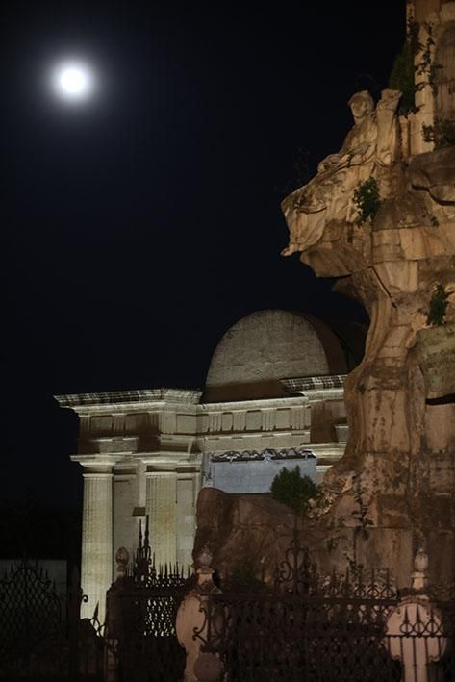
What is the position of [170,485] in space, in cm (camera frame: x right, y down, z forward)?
(-139, 354, 3719)

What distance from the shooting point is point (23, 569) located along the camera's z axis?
773 inches

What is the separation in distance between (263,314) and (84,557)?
24.8 feet

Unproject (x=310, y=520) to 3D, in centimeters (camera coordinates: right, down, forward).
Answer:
(104, 227, 1906)

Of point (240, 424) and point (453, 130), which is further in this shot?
point (240, 424)

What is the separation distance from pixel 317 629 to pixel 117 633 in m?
3.07

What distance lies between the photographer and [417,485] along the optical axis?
18594 mm

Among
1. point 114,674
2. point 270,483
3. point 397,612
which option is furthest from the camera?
point 270,483

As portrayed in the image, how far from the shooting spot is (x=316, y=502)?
19297mm

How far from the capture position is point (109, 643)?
1770cm

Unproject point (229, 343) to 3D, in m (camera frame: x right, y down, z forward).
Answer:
(0.05, 0.07, 37.56)

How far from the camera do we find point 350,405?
64.3 feet

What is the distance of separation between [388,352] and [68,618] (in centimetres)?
523

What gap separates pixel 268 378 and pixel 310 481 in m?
7.99

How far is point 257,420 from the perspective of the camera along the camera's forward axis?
36219mm

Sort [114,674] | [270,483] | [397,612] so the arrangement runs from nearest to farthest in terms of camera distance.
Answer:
[397,612] → [114,674] → [270,483]

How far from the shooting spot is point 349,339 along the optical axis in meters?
36.4

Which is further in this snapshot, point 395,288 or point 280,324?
point 280,324

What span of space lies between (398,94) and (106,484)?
20773 millimetres

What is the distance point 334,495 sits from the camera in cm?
1908

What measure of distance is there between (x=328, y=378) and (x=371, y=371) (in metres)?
14.8

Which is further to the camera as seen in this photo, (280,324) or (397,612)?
(280,324)

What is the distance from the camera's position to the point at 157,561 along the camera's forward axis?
119 feet
